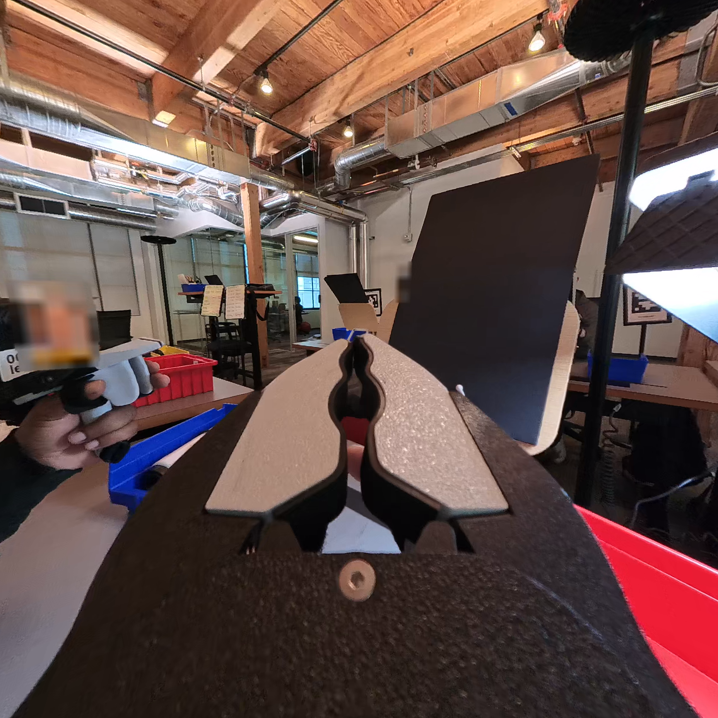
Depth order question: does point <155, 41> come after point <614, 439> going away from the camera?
Yep
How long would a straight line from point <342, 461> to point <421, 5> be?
Roughly 392 centimetres
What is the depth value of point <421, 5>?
Roughly 261 centimetres
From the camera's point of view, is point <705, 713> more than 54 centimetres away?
Nope
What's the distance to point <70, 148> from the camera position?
Roughly 434 centimetres
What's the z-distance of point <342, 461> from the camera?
Roughly 7 centimetres
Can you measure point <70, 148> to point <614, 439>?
Roughly 721 centimetres
